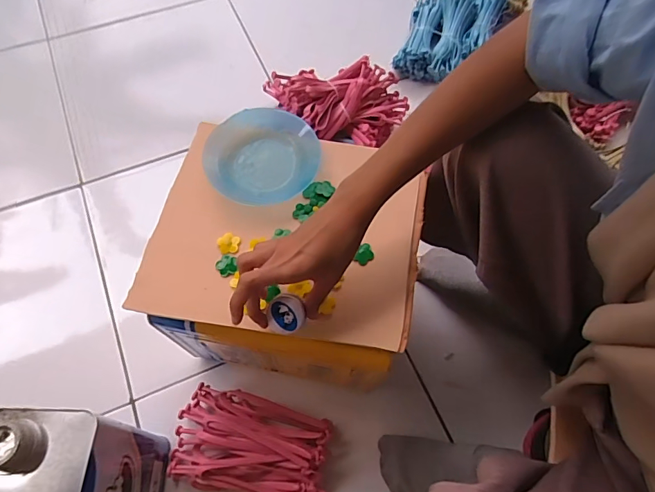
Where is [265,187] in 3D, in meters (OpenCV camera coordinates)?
(-0.069, -0.065, 0.485)

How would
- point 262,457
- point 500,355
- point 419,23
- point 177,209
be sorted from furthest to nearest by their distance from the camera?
point 419,23 → point 500,355 → point 262,457 → point 177,209

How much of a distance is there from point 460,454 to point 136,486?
15.82 inches

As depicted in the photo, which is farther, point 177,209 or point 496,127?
point 177,209

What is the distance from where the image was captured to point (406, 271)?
453mm

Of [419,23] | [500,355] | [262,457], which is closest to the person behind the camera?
[262,457]

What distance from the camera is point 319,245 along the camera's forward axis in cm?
37.3

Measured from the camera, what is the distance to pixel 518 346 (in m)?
0.665

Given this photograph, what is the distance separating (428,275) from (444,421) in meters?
0.215

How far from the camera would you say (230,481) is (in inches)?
22.04

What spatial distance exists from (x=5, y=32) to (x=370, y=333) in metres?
1.304

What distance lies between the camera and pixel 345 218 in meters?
0.373

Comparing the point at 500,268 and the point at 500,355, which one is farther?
the point at 500,355

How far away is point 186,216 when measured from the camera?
482 mm

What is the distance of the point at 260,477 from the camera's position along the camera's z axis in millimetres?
567

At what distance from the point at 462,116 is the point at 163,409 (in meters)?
0.556

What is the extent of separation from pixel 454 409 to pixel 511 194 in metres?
0.360

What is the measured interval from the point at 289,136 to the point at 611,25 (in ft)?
1.045

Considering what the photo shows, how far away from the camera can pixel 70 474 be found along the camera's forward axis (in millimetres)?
383

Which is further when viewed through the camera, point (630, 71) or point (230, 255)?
point (230, 255)

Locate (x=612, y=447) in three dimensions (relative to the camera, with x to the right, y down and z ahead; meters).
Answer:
(0.253, 0.179, 0.387)

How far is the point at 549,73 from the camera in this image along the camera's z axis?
12.51 inches

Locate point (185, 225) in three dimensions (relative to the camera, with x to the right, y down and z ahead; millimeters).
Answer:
(-156, -22, 478)
